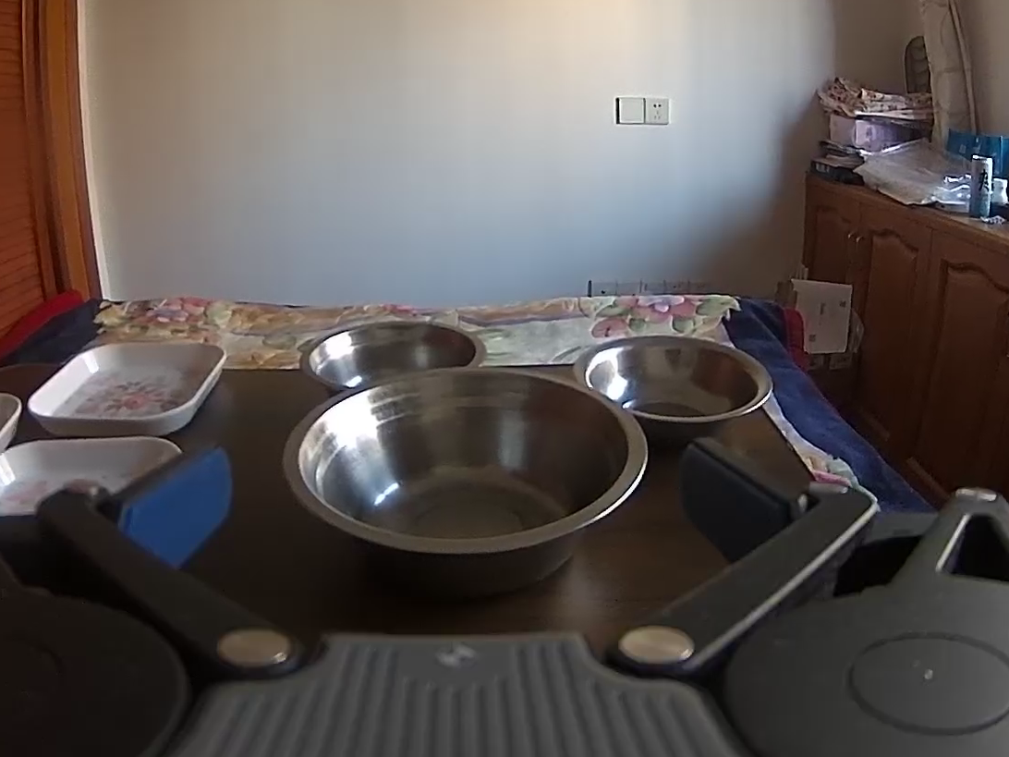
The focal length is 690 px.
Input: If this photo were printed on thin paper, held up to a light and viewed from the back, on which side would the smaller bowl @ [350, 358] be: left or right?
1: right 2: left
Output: 1: right
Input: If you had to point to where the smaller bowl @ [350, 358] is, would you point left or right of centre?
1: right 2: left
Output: 2: left
